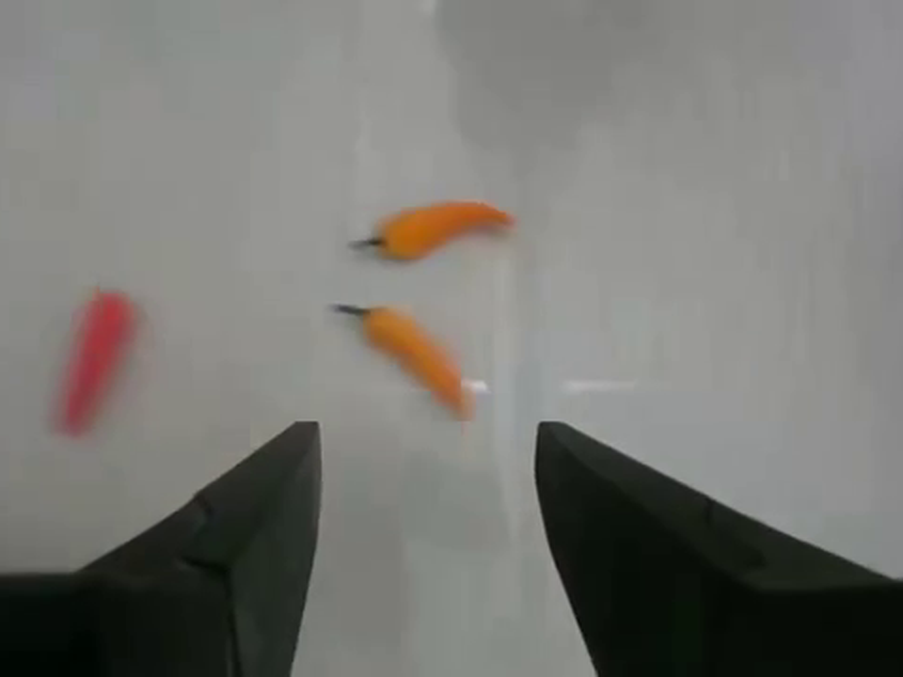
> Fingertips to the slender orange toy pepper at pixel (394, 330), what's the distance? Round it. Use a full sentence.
The distance separating the slender orange toy pepper at pixel (394, 330) from the fingertips is 13 centimetres.
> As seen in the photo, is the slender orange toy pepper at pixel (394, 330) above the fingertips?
Yes.
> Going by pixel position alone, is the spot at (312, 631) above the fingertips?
No.
